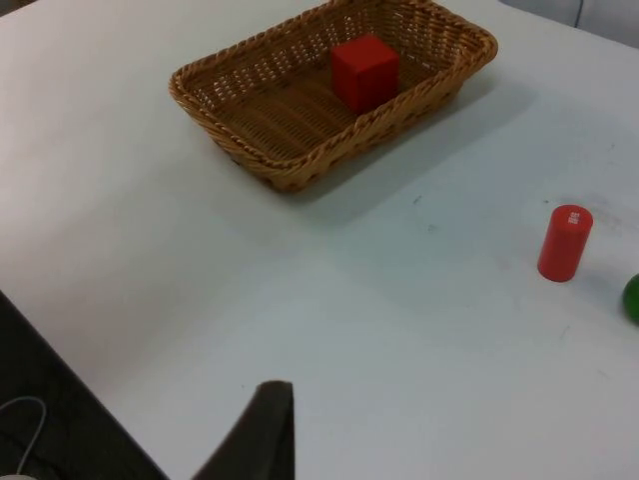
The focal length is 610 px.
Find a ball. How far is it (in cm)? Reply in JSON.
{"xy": [633, 298], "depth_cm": 44.0}
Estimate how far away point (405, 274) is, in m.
0.496
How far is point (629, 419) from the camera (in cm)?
40.4
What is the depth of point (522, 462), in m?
0.389
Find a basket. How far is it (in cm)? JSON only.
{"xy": [301, 172], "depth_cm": 51.4}
